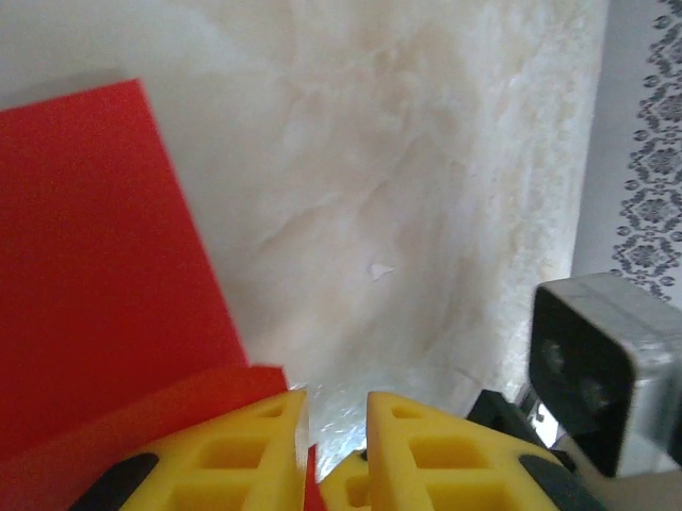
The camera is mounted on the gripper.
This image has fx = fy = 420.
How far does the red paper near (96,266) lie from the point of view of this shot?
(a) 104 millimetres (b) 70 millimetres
(b) 70 millimetres
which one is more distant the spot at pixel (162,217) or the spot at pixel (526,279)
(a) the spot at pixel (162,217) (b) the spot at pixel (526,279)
(b) the spot at pixel (526,279)
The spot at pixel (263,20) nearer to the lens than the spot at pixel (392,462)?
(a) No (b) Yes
(a) No
